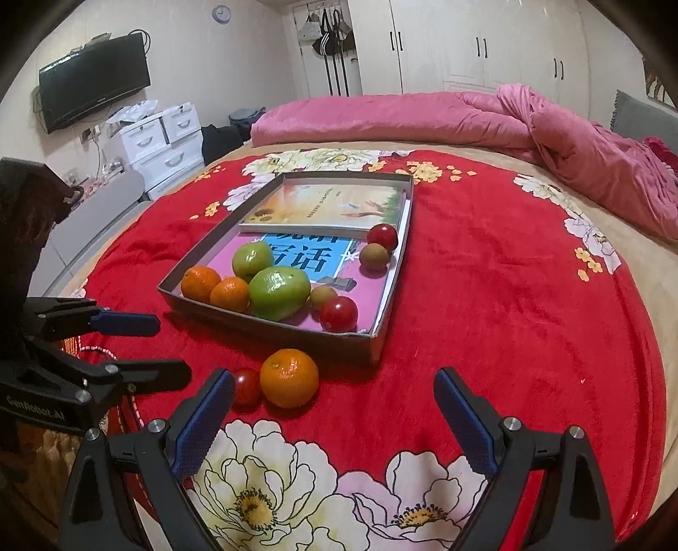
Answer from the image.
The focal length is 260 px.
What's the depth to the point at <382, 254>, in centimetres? 24 cm.
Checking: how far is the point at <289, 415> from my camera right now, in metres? 0.16 m.
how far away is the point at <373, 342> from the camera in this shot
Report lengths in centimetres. 16 cm.
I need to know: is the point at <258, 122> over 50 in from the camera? No.
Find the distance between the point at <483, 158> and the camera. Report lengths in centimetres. 50 cm.
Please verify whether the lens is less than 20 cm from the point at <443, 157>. No.
